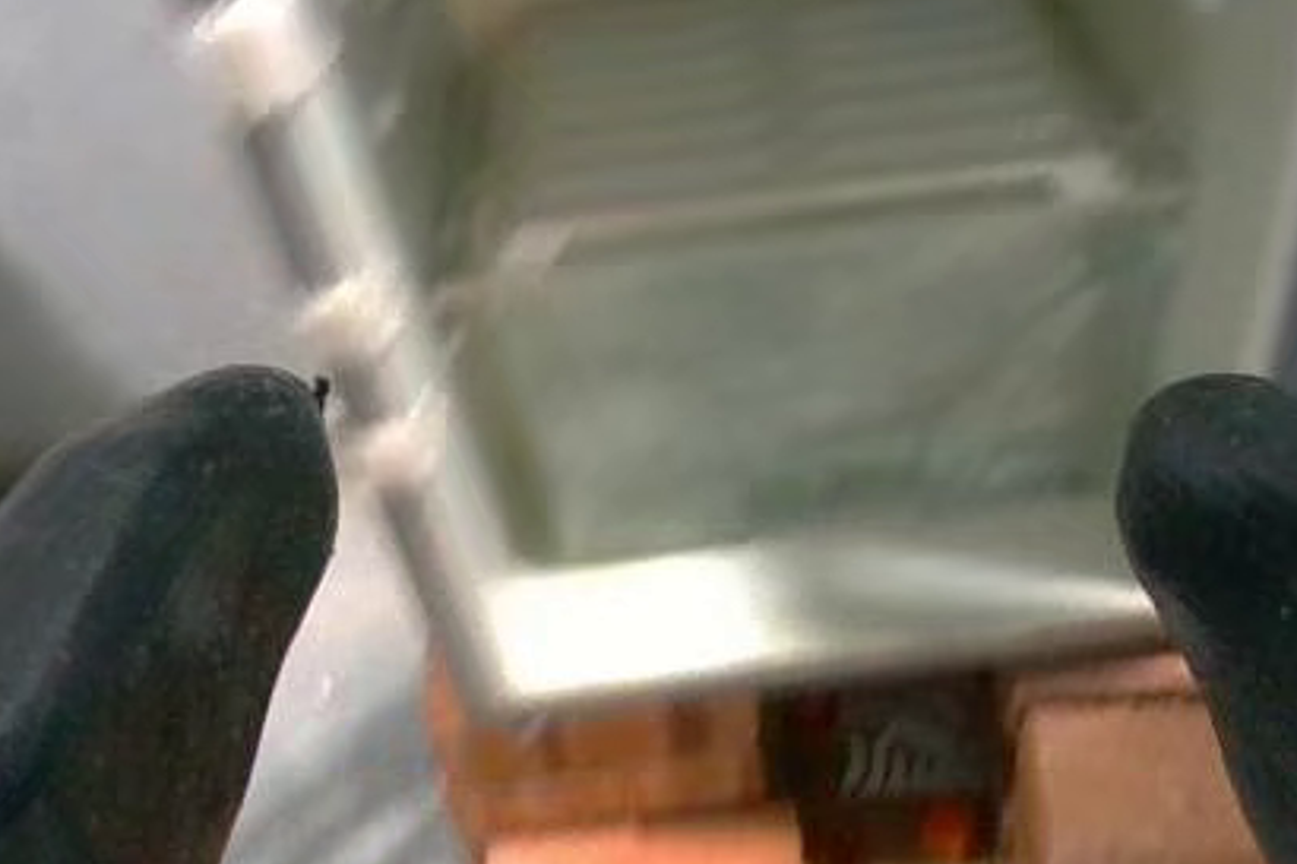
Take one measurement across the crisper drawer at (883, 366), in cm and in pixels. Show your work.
True size ≈ 36.7 cm
Edges: (489, 417), (1151, 333)
Size in pixels = √((1151 − 489)² + (417 − 333)²) = 667 px
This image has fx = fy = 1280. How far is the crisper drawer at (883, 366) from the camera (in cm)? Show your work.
Depth = focal length × true size ÷ size in pixels = 1280 × 36.7 ÷ 667 = 70.4 cm
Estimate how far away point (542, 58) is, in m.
0.779
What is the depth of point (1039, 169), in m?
0.616
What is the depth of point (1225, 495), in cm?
8.6
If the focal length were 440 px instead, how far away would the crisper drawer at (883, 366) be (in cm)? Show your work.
Depth = focal length × true size ÷ size in pixels = 440 × 36.7 ÷ 667 = 24.2 cm
